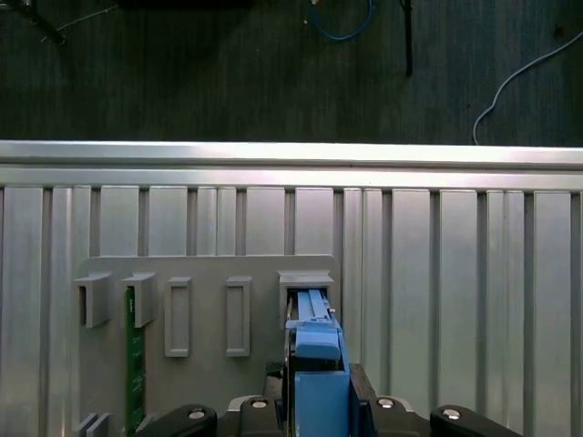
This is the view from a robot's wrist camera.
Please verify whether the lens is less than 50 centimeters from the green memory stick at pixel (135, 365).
yes

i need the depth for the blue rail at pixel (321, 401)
12.8 centimeters

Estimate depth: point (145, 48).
111.7 centimeters

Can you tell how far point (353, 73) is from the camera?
113.2 centimeters

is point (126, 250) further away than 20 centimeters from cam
yes

